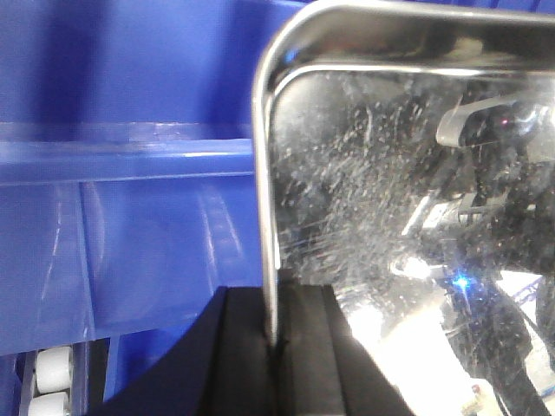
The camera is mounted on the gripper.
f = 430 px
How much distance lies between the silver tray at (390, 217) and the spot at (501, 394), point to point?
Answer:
The direct distance between the silver tray at (390, 217) and the spot at (501, 394) works out to 9.0 centimeters.
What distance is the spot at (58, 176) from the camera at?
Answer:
The spot at (58, 176) has a depth from the camera of 19.7 centimeters.
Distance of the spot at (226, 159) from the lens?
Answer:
From the look of it, the spot at (226, 159) is 23.4 centimeters from the camera.
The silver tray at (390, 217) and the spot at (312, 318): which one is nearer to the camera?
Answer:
Depth-wise, of the silver tray at (390, 217) and the spot at (312, 318), the nearer is the spot at (312, 318).
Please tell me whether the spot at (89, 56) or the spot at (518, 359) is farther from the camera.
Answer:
As for the spot at (89, 56) and the spot at (518, 359), the farther away is the spot at (89, 56).
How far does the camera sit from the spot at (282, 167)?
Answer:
The estimated depth of the spot at (282, 167) from the camera is 14.5 centimeters.
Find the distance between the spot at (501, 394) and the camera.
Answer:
The camera is separated from the spot at (501, 394) by 17.5 centimeters.
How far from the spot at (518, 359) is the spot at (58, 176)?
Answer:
From the spot at (58, 176) to the spot at (518, 359) it is 21.5 centimeters.
